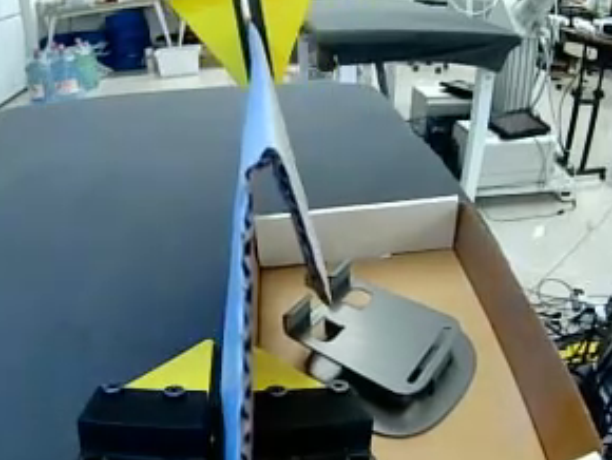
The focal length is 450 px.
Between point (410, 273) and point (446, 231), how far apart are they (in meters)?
0.040

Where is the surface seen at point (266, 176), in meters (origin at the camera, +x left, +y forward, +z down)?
(0.035, 0.403, -0.049)

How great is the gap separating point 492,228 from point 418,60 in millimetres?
785

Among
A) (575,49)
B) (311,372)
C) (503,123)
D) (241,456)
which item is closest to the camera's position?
(241,456)

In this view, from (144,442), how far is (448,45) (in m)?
1.392

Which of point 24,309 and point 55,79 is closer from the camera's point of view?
point 24,309

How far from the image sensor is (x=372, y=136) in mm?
493

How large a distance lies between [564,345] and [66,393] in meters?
1.324

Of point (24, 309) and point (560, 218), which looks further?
point (560, 218)

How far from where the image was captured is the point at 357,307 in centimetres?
23.9

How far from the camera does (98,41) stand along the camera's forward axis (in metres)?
3.906

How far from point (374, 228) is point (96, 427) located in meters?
0.235

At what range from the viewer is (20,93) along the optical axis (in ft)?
11.738

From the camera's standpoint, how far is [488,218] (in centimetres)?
176.2

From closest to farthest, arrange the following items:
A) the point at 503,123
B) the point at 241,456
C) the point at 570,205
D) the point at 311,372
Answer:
the point at 241,456
the point at 311,372
the point at 503,123
the point at 570,205

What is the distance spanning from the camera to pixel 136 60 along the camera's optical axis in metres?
3.985

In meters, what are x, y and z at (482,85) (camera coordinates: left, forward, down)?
(-0.618, 1.385, -0.470)

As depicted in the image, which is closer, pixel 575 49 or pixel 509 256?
pixel 509 256

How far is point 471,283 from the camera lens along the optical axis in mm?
276

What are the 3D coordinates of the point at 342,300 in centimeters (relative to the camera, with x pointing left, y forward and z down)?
(-2.1, 24.2, 3.9)

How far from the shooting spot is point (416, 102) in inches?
85.68

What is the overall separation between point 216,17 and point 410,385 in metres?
0.170

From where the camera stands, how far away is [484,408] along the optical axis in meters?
0.198
